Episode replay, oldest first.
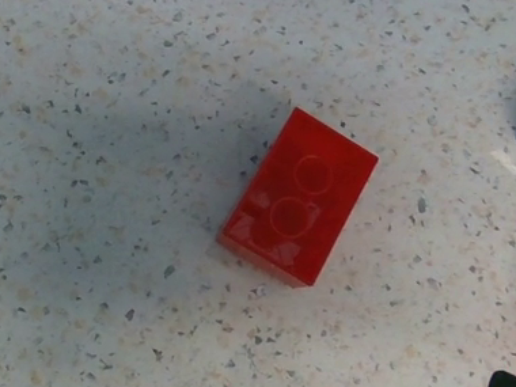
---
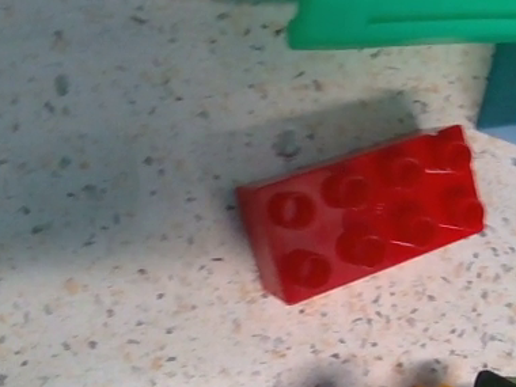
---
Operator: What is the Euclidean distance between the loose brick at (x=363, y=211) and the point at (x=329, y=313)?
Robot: 3.7 cm
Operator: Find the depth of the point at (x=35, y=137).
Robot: 13.2 cm
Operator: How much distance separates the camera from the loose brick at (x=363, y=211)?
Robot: 14.1 cm
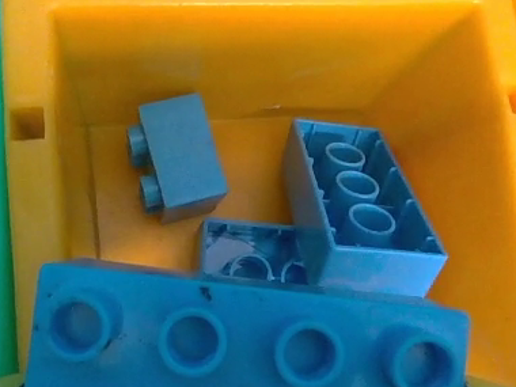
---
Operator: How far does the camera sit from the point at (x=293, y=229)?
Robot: 16.2 cm
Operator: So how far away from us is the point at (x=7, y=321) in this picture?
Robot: 9.4 cm
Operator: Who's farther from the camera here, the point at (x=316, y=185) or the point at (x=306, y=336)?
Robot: the point at (x=316, y=185)
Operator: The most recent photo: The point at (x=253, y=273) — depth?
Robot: 15.8 cm
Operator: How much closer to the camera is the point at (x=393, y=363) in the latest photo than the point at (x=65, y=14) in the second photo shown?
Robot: 6.1 cm
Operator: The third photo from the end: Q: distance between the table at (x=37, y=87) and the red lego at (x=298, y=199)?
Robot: 9.7 cm
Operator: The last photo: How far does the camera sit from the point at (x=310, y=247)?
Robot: 14.7 cm
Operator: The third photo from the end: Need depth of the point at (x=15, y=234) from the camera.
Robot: 16.7 cm
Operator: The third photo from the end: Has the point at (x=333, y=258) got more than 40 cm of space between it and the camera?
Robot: no
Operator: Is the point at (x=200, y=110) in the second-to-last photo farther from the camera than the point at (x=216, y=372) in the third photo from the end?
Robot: no
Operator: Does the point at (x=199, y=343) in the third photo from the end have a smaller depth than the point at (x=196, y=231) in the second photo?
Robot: no
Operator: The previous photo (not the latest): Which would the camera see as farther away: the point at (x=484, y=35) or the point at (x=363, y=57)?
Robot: the point at (x=363, y=57)
